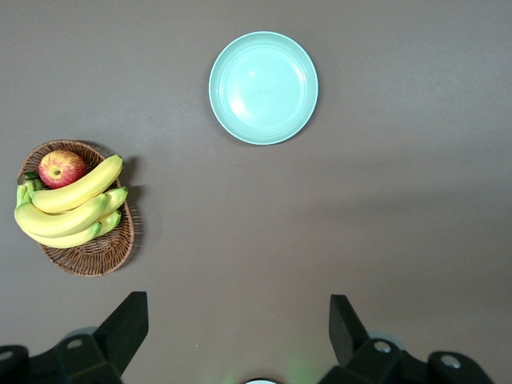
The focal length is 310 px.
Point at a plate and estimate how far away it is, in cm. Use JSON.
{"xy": [264, 80], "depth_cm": 57.7}
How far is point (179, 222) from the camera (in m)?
0.637
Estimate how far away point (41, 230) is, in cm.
53.7
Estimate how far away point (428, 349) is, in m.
0.678
